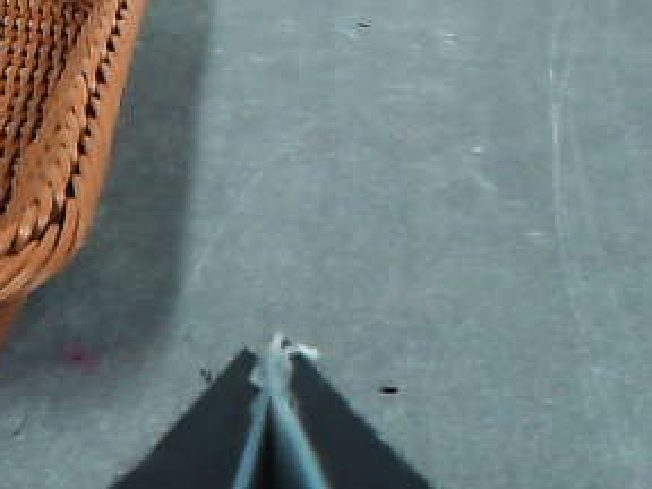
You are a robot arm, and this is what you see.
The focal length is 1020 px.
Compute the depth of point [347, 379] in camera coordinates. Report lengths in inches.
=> 11.9
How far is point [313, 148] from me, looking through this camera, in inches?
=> 15.8
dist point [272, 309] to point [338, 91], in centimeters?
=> 14.6
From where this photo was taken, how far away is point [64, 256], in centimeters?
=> 23.3
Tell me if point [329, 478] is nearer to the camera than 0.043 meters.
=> no
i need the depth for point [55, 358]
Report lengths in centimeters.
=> 29.3
